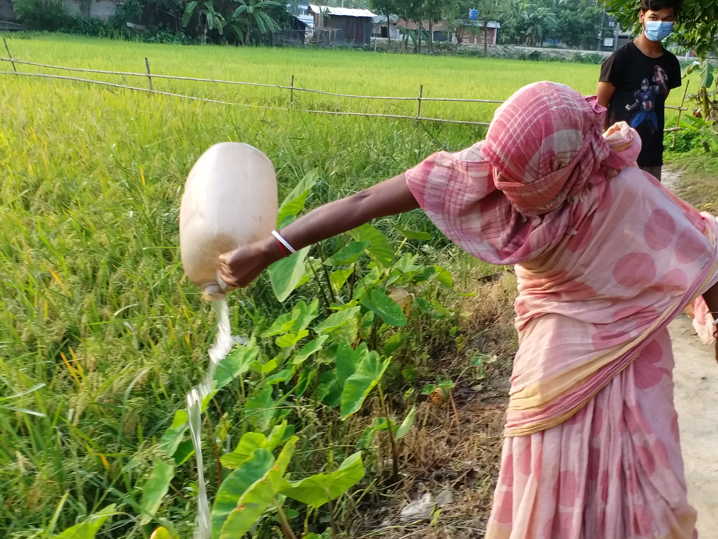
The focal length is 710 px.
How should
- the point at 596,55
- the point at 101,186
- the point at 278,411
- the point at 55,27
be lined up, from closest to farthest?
the point at 278,411 → the point at 101,186 → the point at 55,27 → the point at 596,55

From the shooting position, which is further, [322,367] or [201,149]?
[201,149]

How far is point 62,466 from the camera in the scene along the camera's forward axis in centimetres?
210

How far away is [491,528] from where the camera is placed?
1.54 m

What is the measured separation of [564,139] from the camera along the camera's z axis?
4.05 ft

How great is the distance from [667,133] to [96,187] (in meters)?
6.74

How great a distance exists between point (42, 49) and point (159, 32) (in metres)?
14.0

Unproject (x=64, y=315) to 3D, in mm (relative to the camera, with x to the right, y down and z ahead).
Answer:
(-1143, 178, 2873)

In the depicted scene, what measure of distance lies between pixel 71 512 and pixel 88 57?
14614 mm

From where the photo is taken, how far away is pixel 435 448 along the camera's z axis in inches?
93.5

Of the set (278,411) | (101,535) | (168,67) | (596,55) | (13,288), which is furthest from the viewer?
(596,55)

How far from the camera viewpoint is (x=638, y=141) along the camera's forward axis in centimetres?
138

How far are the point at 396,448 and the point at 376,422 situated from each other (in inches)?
4.2

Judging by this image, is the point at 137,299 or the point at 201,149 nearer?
the point at 137,299

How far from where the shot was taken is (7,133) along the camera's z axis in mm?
5288

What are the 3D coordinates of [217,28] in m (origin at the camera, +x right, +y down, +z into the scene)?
(-5.95, -10.22, 30.47)

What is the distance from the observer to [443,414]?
2611 mm

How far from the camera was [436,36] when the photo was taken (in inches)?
1719

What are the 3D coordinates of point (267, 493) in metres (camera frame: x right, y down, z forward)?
(-0.18, 0.45, 1.46)

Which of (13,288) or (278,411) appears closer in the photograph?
(278,411)

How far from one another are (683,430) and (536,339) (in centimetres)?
131

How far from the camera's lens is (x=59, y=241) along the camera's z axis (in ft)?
11.2

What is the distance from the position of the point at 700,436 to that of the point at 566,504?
1.30 meters
